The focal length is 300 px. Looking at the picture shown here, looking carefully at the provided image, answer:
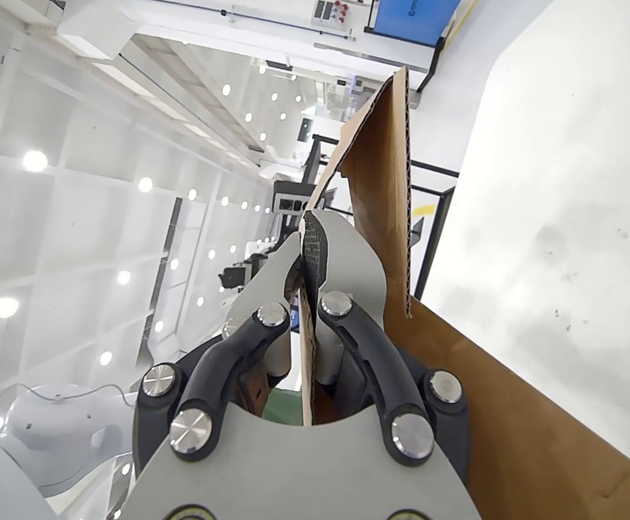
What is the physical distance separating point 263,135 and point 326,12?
3048 mm

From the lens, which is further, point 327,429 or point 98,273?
point 98,273

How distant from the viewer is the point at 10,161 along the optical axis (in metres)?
2.702

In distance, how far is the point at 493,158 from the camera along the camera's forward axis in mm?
481

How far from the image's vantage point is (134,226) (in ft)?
14.149

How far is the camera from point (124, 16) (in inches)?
110.41

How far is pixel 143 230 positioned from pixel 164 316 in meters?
1.634

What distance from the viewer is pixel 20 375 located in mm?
3272

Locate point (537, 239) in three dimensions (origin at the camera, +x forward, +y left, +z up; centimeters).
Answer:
(34.3, -25.9, 2.1)

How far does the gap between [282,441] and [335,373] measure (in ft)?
0.115

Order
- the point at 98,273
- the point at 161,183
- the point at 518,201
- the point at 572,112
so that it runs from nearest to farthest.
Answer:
the point at 572,112 → the point at 518,201 → the point at 98,273 → the point at 161,183

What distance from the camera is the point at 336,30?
10.464ft

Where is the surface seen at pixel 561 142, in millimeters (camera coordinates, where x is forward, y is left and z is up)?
(325, -288, 134)

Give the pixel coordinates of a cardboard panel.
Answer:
(383, 186)

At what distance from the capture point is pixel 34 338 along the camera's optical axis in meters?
3.346

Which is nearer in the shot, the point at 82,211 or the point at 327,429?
the point at 327,429

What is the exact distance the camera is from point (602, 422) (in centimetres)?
21.8

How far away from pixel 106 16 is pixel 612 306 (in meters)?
4.198
